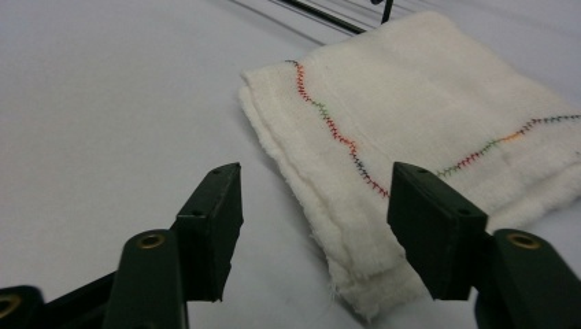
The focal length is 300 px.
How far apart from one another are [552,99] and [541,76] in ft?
0.113

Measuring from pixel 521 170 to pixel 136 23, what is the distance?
0.894 feet

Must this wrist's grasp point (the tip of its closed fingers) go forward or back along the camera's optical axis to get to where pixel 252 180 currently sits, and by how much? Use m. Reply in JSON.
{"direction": "forward", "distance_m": 0.038}

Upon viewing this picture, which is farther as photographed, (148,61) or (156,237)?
(148,61)

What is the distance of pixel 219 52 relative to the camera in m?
0.209

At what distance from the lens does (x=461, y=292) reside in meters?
0.072

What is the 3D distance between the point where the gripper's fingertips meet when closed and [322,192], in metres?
0.024

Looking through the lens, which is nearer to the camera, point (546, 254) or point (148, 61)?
point (546, 254)

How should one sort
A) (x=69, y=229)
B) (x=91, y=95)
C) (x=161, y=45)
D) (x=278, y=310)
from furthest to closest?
(x=161, y=45) > (x=91, y=95) > (x=69, y=229) > (x=278, y=310)

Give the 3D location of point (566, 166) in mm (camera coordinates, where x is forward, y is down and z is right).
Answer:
(139, 1, 130)

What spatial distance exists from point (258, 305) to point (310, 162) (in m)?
0.067

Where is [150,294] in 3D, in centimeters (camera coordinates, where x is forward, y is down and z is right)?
(5.0, 2.2, -2.4)

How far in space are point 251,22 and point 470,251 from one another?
217mm

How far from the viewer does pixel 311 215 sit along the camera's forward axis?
0.131 metres

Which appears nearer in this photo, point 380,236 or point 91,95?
point 380,236

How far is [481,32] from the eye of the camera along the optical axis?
8.28 inches

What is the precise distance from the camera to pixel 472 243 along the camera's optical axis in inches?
2.68

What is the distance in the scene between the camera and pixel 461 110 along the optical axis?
0.509 ft

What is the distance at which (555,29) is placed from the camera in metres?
0.208

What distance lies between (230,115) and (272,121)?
0.031 metres

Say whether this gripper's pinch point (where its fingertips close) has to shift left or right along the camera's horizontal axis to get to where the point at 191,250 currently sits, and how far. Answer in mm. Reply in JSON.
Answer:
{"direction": "left", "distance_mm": 31}

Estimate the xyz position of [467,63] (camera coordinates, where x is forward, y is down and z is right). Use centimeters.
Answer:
(17.4, -5.9, 10.5)

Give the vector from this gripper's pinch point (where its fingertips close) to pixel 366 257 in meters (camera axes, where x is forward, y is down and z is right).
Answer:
(0.007, 0.031, 0.022)

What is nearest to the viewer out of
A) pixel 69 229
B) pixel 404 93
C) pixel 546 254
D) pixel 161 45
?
pixel 546 254

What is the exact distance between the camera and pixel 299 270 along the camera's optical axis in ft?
0.412

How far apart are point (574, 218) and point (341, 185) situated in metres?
0.105

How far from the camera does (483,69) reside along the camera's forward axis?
17.2cm
